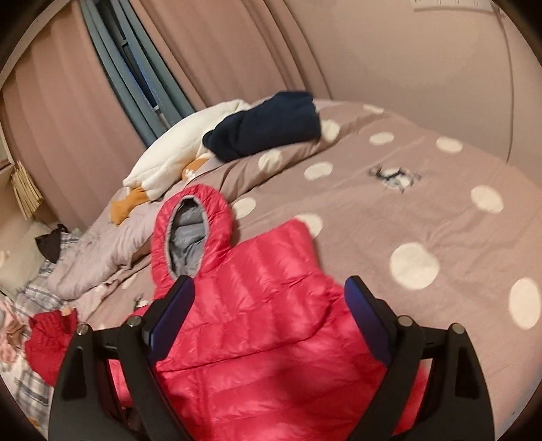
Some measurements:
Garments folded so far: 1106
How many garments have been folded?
1106 garments
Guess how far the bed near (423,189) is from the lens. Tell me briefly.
I'd say 26.3cm.
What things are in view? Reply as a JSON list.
["bed", "bed sheet", "red hooded garment", "pillow", "dark folded cloth", "curtains", "gripper fingers"]
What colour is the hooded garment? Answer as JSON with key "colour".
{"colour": "red"}
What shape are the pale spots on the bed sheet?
The spots are round.
